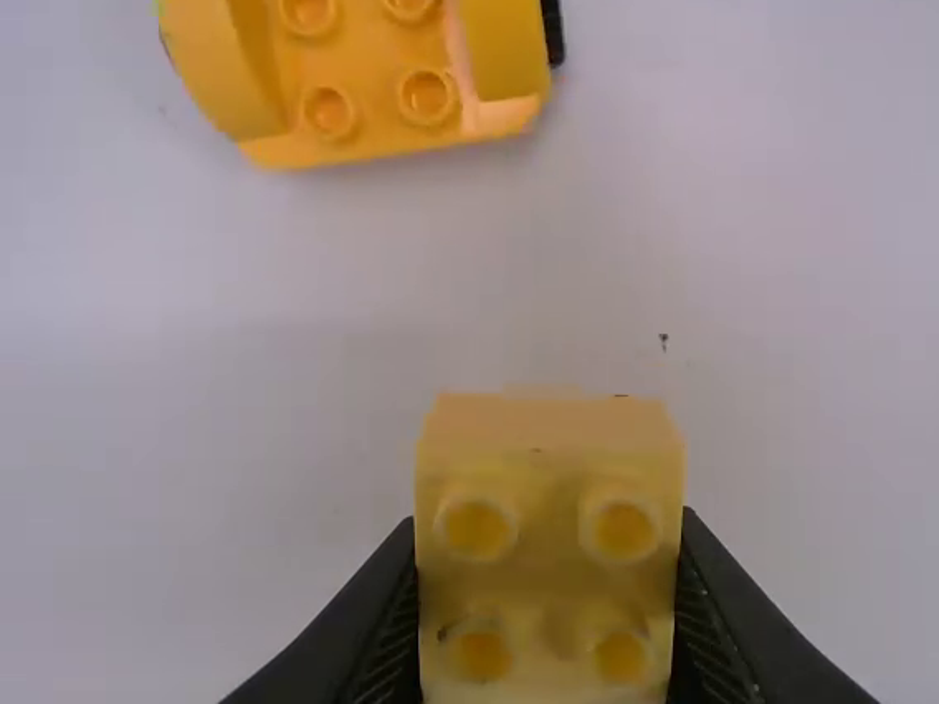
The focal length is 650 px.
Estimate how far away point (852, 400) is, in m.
0.131
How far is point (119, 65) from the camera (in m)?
0.124
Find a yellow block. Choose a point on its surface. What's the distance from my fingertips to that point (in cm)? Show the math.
Where the fingertips would meet: at (546, 547), depth ~ 9.5 cm
Yellow block: at (549, 498), depth ~ 7.6 cm
Ahead = object depth - fingertip depth = 7.6 - 9.5 = -1.9 cm
Right of the fingertips ~ 0.0 cm
Down from the fingertips ~ -1.3 cm
Distance = sqrt(ahead**2 + right**2 + down**2) = sqrt((-1.9)**2 + 0.0**2 + (-1.3)**2) = 2.3 cm
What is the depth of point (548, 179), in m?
0.125
